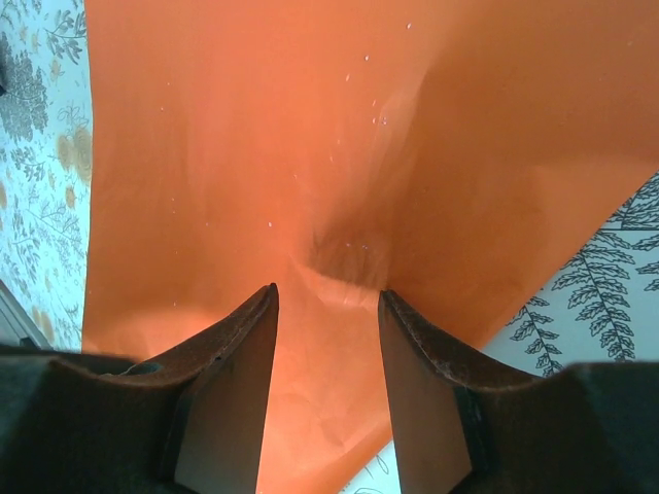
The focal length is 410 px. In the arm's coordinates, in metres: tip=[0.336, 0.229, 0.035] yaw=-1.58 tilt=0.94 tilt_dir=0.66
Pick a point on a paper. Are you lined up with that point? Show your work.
Paper: pixel (342, 149)
Spot straight below the gripper: (347, 290)
Gap right in the picture ≈ 0.000 m
Gap up in the picture ≈ 0.054 m
Picture right, in the arm's axes = (cos(yaw), sin(yaw)) = (cos(-1.58), sin(-1.58)) = (-0.009, -1.000)
Picture up, in the arm's axes = (-sin(yaw), cos(yaw)) = (1.000, -0.009)
Move = gap right × picture right + gap up × picture up = 0.000 × (-0.009, -1.000) + 0.054 × (1.000, -0.009) = (0.054, 0.000) m
New position = tip + move = (0.336, 0.229) + (0.054, 0.000) = (0.390, 0.229) m
Length of the move = √(0.054² + 0.000²) = 0.054 m
Lined up (within 0.02 m)? 0.054 ≥ 0.02, so no
